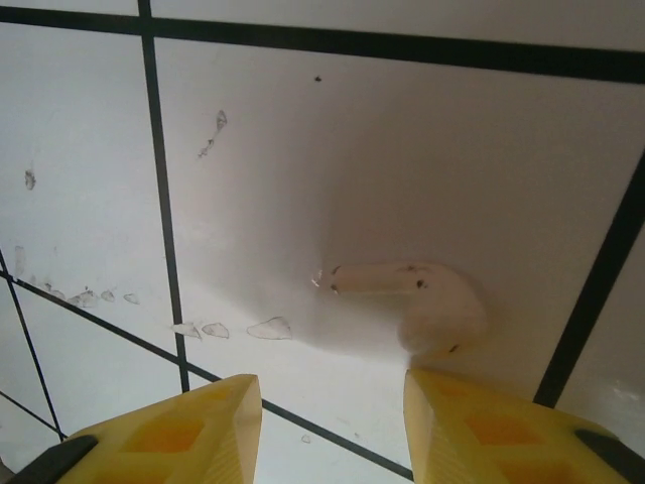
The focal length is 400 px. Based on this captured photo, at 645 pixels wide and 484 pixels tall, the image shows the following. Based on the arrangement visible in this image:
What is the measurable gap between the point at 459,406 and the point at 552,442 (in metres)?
0.01

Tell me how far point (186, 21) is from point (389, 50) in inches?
1.79

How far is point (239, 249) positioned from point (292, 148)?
1.25 inches

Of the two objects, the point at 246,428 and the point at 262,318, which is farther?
the point at 262,318

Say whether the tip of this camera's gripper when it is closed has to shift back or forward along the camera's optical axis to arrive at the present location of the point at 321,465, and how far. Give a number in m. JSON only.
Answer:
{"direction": "forward", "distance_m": 0.028}

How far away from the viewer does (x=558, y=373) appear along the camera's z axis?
76mm

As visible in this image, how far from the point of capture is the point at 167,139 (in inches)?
3.88

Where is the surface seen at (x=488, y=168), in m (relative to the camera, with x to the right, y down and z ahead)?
(0.028, -0.013, 0.068)

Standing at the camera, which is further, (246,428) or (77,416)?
(77,416)

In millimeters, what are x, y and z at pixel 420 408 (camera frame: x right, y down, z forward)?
(19, 32, 77)

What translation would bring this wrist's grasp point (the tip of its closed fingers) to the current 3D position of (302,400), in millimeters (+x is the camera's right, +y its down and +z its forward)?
(-8, 10, 20)

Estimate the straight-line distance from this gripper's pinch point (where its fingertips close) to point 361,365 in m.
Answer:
0.01

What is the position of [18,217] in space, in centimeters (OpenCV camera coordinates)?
(-11.3, -1.1, 14.7)

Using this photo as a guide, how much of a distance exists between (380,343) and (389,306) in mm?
11

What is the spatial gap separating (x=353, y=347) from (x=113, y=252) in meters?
0.08

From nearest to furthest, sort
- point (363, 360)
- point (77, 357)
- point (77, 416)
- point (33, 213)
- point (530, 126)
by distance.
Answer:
point (530, 126)
point (363, 360)
point (33, 213)
point (77, 357)
point (77, 416)

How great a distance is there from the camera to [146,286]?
0.416 feet

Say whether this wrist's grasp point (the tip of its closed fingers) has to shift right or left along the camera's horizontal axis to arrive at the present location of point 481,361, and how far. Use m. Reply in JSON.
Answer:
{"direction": "right", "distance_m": 0.031}

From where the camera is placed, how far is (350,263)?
88 mm

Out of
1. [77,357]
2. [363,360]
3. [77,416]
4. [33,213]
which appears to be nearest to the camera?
[363,360]

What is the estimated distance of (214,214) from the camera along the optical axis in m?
0.10

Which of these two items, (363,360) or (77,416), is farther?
(77,416)

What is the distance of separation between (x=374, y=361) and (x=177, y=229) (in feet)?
0.21

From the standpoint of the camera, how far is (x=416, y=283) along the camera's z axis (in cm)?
8.2

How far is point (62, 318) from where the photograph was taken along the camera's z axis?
0.16 m

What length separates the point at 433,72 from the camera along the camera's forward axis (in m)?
0.07

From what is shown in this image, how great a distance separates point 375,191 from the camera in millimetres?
79
